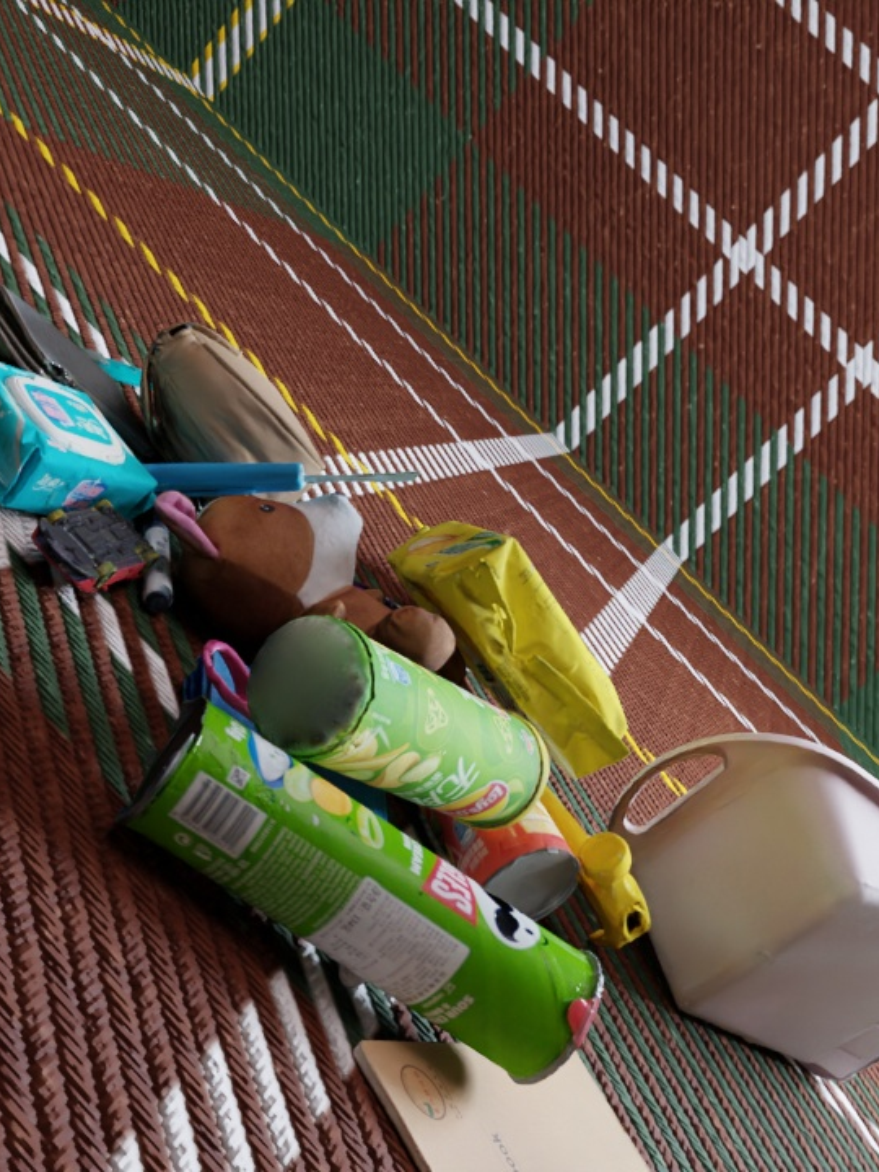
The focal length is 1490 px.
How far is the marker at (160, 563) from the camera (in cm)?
93.2
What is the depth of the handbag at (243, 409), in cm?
105.7
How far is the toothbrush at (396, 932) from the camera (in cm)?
79.3
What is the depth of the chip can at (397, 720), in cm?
79.0
